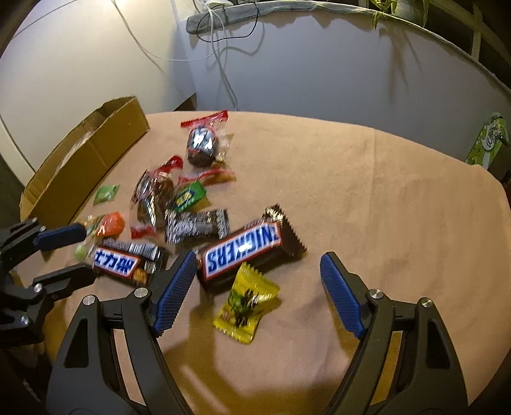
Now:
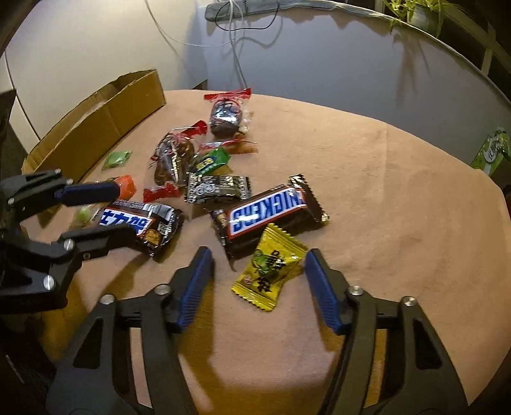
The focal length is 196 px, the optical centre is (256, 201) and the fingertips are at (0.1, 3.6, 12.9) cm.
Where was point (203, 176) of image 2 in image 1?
[182, 212]
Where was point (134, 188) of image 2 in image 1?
[123, 224]
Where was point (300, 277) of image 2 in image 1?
[277, 311]
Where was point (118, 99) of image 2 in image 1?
[101, 132]
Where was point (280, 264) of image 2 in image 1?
[253, 303]
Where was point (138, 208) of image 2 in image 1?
[125, 249]
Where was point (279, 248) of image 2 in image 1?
[252, 288]
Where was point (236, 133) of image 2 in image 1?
[213, 163]
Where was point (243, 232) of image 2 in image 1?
[217, 273]
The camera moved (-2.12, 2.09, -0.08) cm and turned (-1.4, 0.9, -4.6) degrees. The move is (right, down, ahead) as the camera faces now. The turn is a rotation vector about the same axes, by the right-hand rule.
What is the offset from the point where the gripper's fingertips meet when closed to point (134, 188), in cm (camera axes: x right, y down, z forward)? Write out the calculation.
In image 1: (123, 224)
Lens distortion: too large to triangulate
Depth by eye ≈ 16.1 cm
Right of the camera ≈ -11.6 cm
Down from the camera ≈ -1.2 cm
From the fingertips = (right, down, depth) - fingertips = (-11.6, -1.2, 16.1) - (0.1, 3.6, 12.9) = (-11.7, -4.8, 3.2) cm
Between the fingers? no
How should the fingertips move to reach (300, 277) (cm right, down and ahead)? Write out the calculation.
In image 1: (277, 311)
Lens distortion: noticeable, but triangulation still works here
Corrected for the turn = (277, 311) rotated by (1.4, -0.9, 4.6) degrees = (265, 306)
Shift in x = 265 - 300 = -35 px
Pixels from centre = 265 - 256 = 9 px
Depth = (focal length * move right - pixels from centre * move ahead) / shift = (196 * (-2.12) - 9 * (-0.08)) / (-35) = (-415.52 - (-0.72)) / (-35) = -414.8 / (-35) = 11.9 cm
Right of the camera ≈ 2.9 cm
Down from the camera ≈ 5.0 cm
From the fingertips = (right, down, depth) - fingertips = (2.9, 5.0, 11.9) - (0.1, 3.6, 12.9) = (2.8, 1.4, -1.0) cm
Between the fingers? maybe
